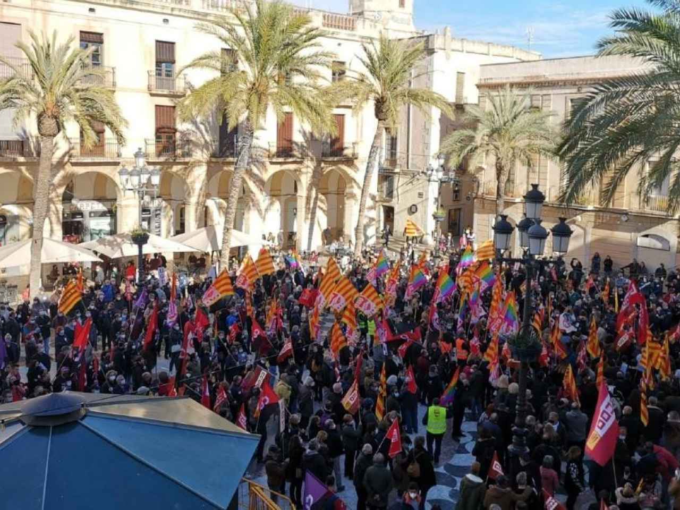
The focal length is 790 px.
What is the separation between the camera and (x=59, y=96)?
993 inches

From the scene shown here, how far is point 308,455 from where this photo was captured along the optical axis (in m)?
10.4

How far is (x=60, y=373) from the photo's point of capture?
14.1 m

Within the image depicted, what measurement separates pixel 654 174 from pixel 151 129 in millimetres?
24140

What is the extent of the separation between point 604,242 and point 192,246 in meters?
18.7

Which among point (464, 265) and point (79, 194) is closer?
point (464, 265)

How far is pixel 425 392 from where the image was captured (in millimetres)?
15122

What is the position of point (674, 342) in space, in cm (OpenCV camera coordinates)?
(727, 190, 1727)

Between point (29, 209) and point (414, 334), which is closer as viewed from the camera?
point (414, 334)

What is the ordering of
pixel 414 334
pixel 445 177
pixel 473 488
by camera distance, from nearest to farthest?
pixel 473 488 < pixel 414 334 < pixel 445 177

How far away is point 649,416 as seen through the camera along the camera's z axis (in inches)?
482

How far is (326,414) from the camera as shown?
12866mm

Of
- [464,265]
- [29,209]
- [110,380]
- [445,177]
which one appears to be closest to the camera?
[110,380]

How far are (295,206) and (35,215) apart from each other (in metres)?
17.5

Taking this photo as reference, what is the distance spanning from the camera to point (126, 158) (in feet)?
107

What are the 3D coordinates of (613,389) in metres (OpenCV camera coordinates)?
(4.99, 2.44, 14.45)

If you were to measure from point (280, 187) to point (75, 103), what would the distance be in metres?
15.8

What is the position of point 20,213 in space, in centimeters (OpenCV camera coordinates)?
(-1280, -167, 3166)

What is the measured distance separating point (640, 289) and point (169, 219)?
69.9 feet

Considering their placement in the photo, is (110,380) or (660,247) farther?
(660,247)

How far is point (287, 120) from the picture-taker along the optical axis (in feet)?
124

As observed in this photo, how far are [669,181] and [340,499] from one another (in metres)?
27.0

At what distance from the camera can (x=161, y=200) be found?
110ft
